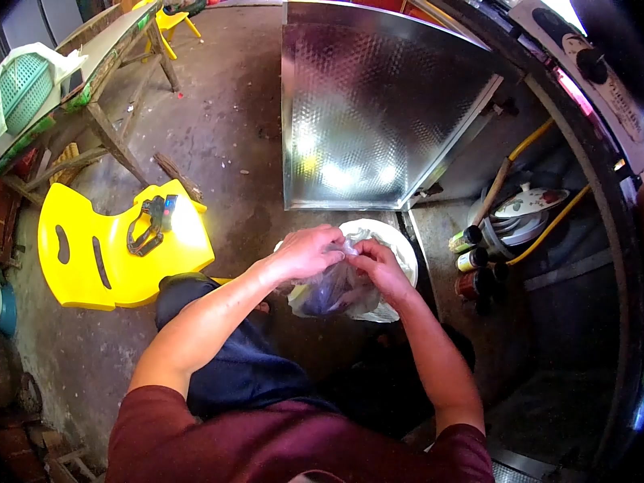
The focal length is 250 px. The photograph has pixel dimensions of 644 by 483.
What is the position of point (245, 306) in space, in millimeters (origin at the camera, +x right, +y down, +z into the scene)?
(-102, 87, 313)

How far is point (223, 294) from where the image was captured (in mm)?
301

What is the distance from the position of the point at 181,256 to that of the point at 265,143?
2.084ft

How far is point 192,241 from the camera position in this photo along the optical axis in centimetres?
51.5

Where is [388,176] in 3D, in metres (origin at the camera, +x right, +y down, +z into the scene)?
(0.229, -0.222, 0.804)

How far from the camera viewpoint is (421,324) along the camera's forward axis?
13.17 inches

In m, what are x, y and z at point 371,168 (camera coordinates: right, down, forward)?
(0.169, -0.246, 0.796)

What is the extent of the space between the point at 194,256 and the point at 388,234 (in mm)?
548

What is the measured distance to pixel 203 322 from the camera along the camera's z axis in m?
0.264

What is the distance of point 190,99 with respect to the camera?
955mm

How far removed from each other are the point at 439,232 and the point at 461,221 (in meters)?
0.118

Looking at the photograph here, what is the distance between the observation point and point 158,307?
1.015ft

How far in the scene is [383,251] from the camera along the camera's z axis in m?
0.389

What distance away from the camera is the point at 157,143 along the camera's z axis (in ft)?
2.846

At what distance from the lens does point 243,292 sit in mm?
309

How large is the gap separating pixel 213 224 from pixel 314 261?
57.3 cm

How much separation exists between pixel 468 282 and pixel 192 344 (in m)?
0.720

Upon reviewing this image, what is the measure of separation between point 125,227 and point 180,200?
0.167 m
